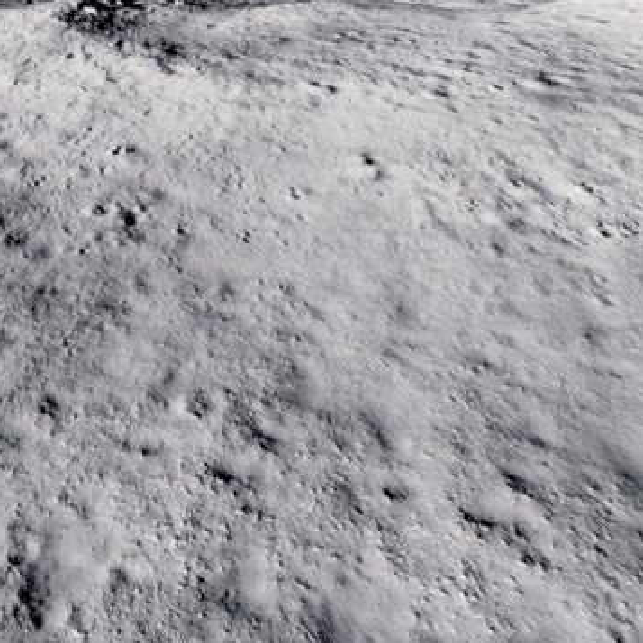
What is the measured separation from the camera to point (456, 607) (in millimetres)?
7180

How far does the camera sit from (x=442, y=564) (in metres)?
7.74

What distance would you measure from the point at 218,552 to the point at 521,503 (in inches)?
184

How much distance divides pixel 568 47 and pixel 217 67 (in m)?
16.8

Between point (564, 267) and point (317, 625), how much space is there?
11566mm

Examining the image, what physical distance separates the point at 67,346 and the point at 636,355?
11.8m

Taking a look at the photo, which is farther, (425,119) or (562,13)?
(562,13)

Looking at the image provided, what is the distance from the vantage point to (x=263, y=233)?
52.8ft

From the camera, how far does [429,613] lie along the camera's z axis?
23.3ft

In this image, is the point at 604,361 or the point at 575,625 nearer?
the point at 575,625

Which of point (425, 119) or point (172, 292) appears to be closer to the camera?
point (172, 292)

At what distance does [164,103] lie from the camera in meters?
24.9

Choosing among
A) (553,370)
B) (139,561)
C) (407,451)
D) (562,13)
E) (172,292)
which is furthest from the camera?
(562,13)

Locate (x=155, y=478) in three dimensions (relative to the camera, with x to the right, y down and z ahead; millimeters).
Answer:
(-2665, 2543, 8923)

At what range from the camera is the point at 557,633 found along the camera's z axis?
6.91 meters

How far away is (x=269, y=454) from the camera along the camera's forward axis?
371 inches

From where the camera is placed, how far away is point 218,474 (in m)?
9.01

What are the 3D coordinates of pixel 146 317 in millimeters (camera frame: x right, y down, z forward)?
(-3849, -7, 12708)

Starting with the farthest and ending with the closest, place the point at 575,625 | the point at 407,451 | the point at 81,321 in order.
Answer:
the point at 81,321, the point at 407,451, the point at 575,625

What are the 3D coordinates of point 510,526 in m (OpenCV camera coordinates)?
(2.82, 3.09, 8.31)

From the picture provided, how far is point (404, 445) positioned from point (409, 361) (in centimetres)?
249

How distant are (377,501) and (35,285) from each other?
32.0ft

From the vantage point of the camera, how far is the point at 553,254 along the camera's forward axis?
15664 mm
